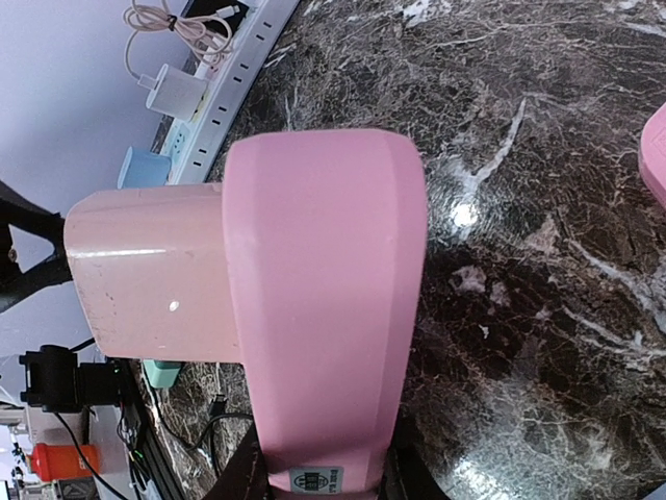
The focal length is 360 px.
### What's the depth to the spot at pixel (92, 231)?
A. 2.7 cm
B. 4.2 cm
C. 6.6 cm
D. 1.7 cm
C.

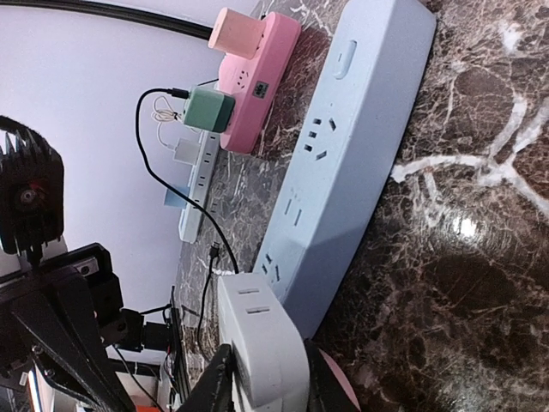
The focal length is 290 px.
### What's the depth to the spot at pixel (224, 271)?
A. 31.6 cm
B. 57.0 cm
A.

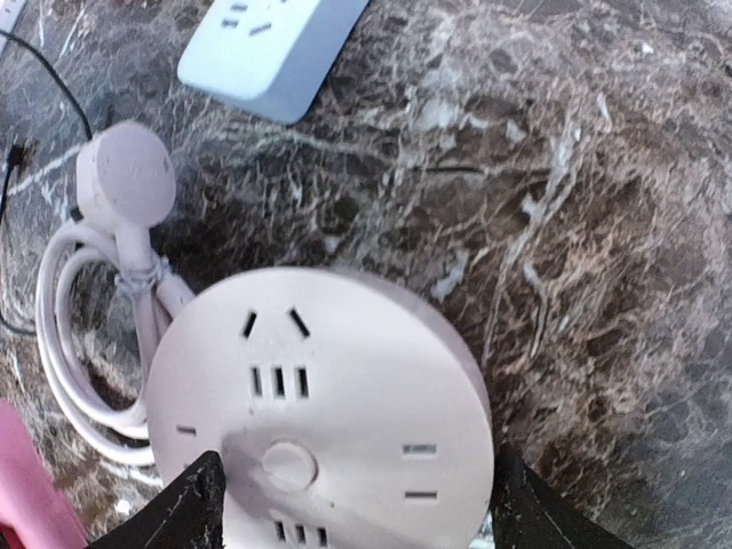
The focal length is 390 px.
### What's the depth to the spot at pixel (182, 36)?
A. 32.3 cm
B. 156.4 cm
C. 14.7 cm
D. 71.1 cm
C.

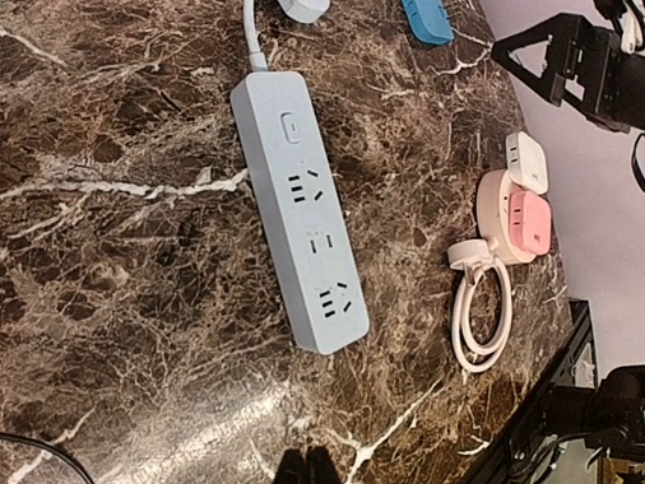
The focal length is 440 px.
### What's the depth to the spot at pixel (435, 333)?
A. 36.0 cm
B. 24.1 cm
A.

